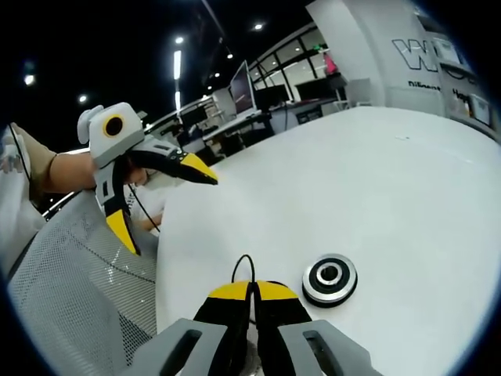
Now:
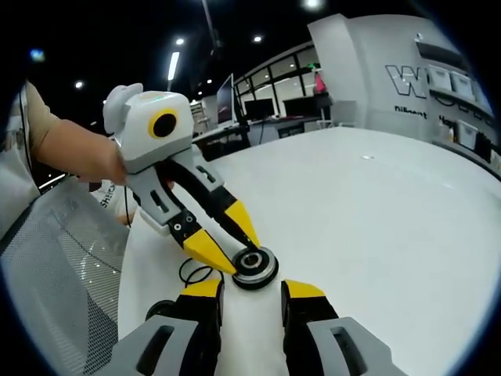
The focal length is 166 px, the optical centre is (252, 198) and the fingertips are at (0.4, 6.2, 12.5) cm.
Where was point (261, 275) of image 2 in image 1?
[341, 294]
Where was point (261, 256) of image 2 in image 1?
[341, 268]
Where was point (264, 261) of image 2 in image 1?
[344, 275]
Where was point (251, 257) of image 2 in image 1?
[328, 269]
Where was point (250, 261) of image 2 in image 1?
[327, 274]
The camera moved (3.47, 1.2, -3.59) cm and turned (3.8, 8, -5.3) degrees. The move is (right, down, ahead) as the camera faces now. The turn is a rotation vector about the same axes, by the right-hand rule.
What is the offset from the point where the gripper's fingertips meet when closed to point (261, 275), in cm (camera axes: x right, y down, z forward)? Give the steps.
Match in image 1: (341, 294)
Lens distortion: too large to triangulate
Depth by eye ≈ 12.6 cm
Right of the camera ≈ 0.7 cm
Down from the camera ≈ 6.4 cm
From the fingertips = (right, down, depth) − fingertips = (0.7, 6.4, 12.6) − (0.4, 6.2, 12.5) = (0.3, 0.2, 0.1) cm
Between the fingers? yes
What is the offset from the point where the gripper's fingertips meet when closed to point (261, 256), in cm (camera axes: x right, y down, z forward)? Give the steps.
Match in image 1: (341, 268)
Lens distortion: too large to triangulate
Depth by eye ≈ 14.0 cm
Right of the camera ≈ 0.8 cm
Down from the camera ≈ 5.2 cm
From the fingertips = (right, down, depth) − fingertips = (0.8, 5.2, 14.0) − (0.4, 6.2, 12.5) = (0.4, -1.0, 1.5) cm
Between the fingers? maybe
